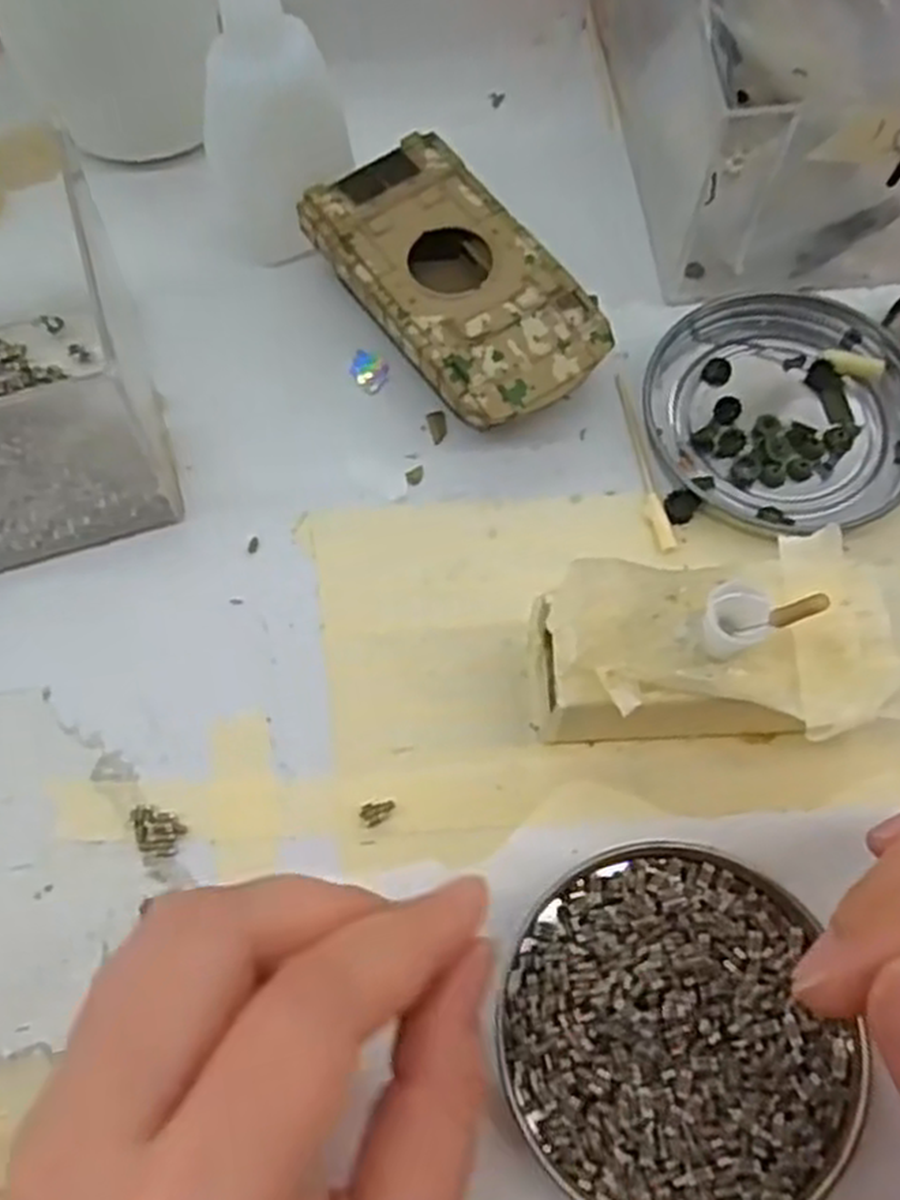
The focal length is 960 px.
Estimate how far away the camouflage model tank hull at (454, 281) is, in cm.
28.7
